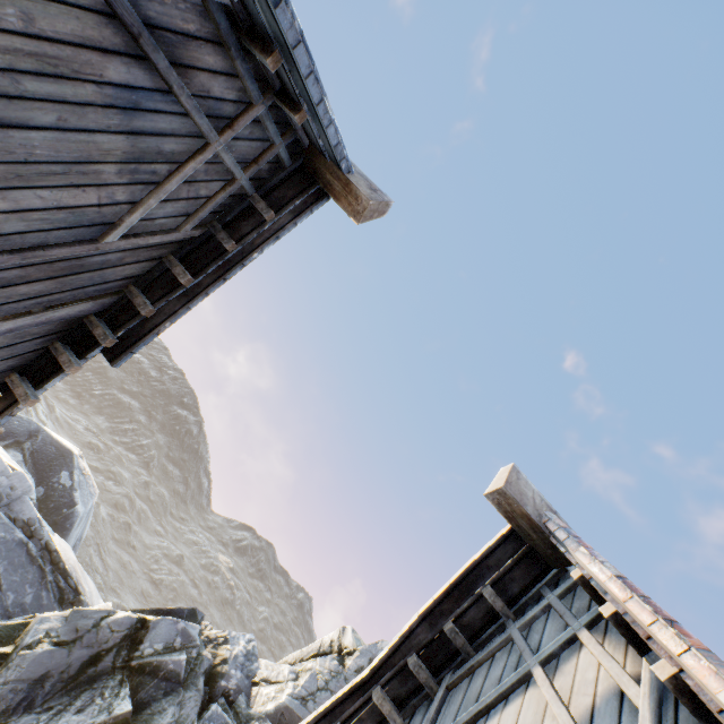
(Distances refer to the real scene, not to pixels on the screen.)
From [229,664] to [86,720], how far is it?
278 cm

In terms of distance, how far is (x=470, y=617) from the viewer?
9.97 feet

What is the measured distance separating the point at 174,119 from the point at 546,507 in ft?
13.3

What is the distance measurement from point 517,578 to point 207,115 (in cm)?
424

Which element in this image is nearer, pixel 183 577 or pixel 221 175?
pixel 221 175

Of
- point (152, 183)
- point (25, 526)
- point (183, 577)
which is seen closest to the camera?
point (152, 183)

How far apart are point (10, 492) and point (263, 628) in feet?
282

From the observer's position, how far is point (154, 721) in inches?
247

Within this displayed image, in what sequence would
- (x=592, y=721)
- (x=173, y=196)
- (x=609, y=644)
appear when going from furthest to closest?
(x=173, y=196) → (x=609, y=644) → (x=592, y=721)

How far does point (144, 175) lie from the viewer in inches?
96.3

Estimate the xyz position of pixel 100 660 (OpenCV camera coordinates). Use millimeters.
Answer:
(-4878, 5552, 6742)

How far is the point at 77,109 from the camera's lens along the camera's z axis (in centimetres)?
192

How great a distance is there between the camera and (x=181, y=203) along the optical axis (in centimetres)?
282

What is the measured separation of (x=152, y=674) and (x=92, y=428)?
70464 millimetres

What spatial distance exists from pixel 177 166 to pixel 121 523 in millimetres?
59946

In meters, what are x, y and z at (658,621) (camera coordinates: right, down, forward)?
(1.33, 1.16, 1.62)

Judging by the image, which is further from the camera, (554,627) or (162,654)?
(162,654)

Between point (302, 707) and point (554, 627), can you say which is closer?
point (554, 627)

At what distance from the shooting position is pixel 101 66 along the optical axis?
1.85 metres

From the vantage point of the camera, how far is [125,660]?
695cm

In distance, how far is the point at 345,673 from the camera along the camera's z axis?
8.14m

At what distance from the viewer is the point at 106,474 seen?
54406mm

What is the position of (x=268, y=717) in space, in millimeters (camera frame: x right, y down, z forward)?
(-1817, 6926, 7047)
